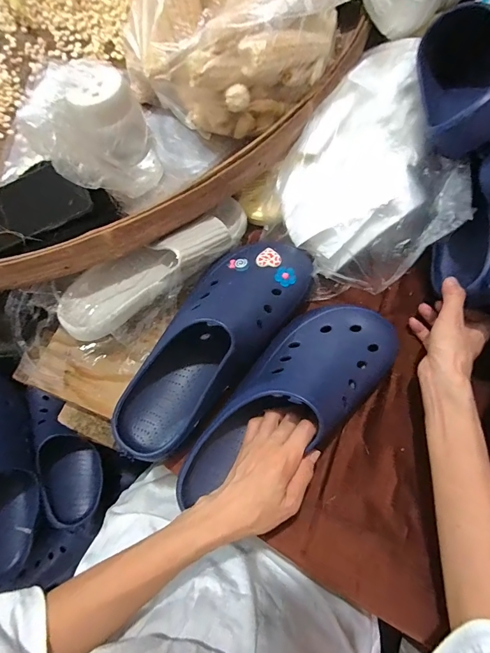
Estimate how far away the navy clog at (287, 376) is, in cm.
38.6
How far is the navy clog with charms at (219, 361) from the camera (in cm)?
41.2
